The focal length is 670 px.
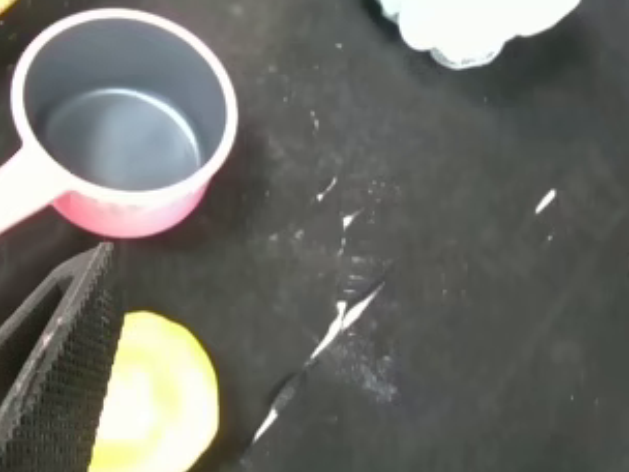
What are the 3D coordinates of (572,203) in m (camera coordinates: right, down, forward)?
(0.157, -0.019, 0.406)

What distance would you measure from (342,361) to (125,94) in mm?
169

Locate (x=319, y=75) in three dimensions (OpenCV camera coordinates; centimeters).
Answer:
(0.3, -8.9, 37.8)

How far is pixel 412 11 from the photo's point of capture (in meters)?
0.363

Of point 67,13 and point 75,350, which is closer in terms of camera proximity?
point 75,350

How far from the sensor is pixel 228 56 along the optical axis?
36.3 cm

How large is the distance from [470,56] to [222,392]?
22.7cm

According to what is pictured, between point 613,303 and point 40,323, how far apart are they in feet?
1.199

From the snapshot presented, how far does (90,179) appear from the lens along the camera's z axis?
1.033 ft

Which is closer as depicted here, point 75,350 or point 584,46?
point 75,350

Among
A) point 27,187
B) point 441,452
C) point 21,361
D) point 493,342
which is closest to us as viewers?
point 21,361

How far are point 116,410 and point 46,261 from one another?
0.095m

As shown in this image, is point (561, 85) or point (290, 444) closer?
point (290, 444)

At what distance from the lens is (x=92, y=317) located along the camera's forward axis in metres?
0.104

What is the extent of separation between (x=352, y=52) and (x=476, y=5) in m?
0.075

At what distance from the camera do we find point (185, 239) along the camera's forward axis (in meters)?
0.320

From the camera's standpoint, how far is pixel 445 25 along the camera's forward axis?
0.360 m

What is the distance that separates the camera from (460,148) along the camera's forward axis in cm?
39.2

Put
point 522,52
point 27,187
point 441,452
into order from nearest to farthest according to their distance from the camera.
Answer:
point 27,187
point 441,452
point 522,52

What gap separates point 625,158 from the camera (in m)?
0.433

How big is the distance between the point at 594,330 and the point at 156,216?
25.3 centimetres

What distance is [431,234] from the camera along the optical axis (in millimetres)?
364

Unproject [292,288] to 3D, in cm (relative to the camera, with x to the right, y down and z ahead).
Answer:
(-1.1, 2.6, 32.7)
